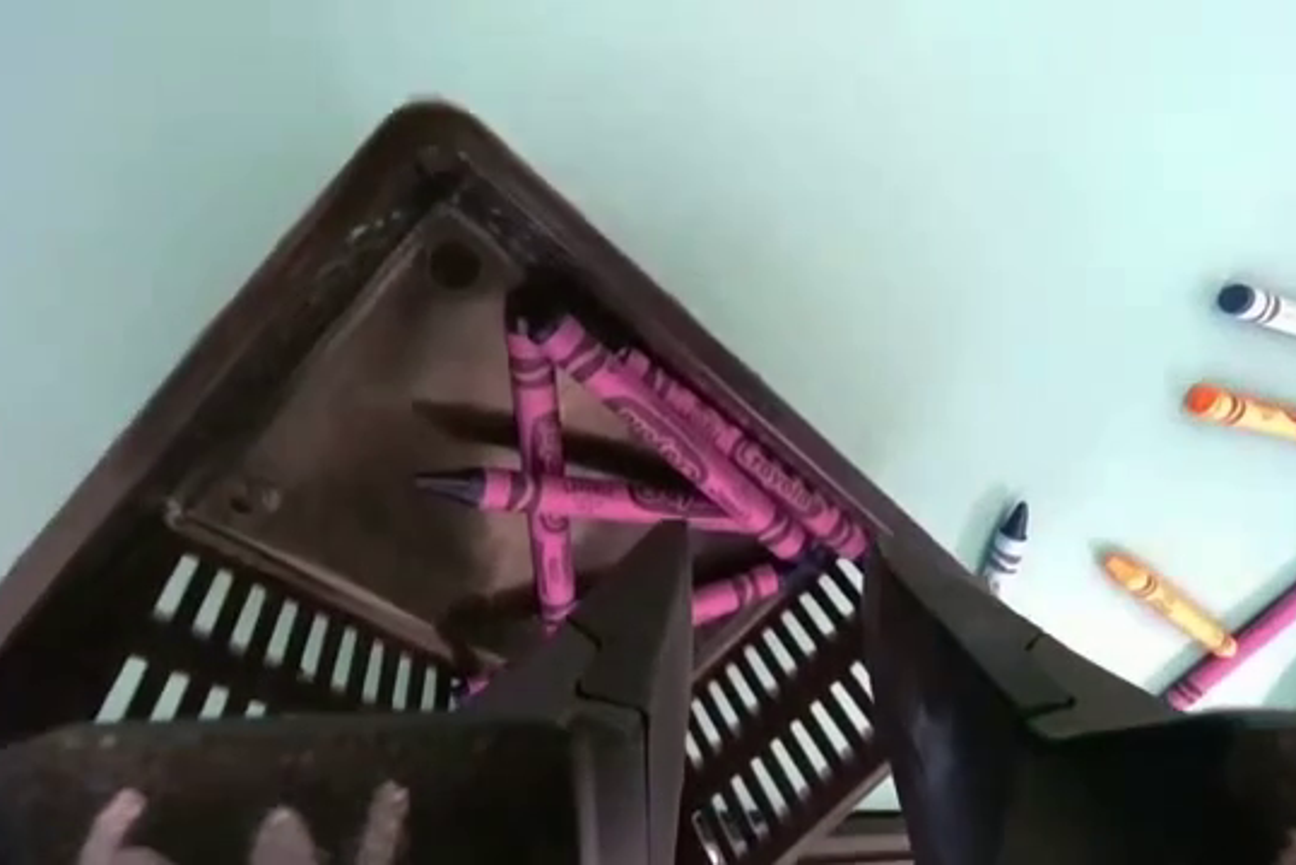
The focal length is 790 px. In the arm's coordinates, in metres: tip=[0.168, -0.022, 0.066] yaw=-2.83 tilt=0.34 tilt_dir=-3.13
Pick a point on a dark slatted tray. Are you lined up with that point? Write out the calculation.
Dark slatted tray: at (292, 432)
Spot straight below the gripper: (671, 413)
Error right in the image ≈ -0.072 m
Error up in the image ≈ -0.002 m
Image right, in the arm's axes = (cos(yaw), sin(yaw)) = (cos(-2.83), sin(-2.83)) = (-0.952, -0.307)
Image up, in the arm's axes = (-sin(yaw), cos(yaw)) = (0.307, -0.952)
Move = error right * image right + error up * image up = -0.072 * (-0.952, -0.307) + (-0.002) * (0.307, -0.952) = (0.068, 0.024) m
Target = tip + move = (0.168, -0.022) + (0.068, 0.024) = (0.236, 0.002) m
Length of the move = sqrt(0.068^2 + 0.024^2) = 0.072 m
Lined up (within 0.02 m)? 0.072 >= 0.02, so no
